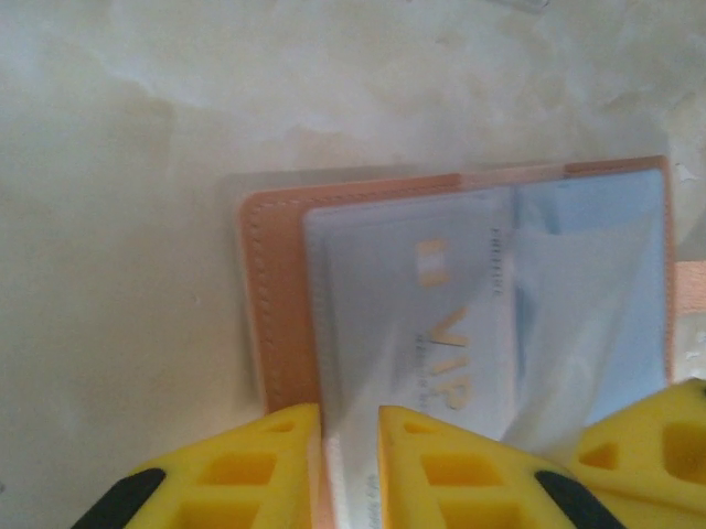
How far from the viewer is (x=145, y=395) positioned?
0.085 meters

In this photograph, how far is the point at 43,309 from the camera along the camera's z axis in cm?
7.6

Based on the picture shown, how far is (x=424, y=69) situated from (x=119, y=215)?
0.079 meters

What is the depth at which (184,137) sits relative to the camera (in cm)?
8.4

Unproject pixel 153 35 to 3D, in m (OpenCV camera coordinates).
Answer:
(-0.036, -0.043, 0.080)

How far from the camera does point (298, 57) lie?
0.093m

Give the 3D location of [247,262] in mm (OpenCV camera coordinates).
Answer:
(-20, -1, 89)

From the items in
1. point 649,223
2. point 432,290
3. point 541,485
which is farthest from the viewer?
point 649,223

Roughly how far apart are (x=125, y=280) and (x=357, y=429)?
0.200ft

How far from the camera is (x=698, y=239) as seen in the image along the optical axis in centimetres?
17.8

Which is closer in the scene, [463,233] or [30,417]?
[30,417]

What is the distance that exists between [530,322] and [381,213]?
57mm

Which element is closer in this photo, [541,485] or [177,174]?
[541,485]

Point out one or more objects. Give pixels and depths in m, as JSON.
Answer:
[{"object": "card holder", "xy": [276, 298], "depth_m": 0.092}]

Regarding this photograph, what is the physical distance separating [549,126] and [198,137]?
104 mm

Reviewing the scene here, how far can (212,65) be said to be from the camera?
85 millimetres

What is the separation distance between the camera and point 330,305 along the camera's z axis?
0.317ft

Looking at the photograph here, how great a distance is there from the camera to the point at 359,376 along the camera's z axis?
0.101m
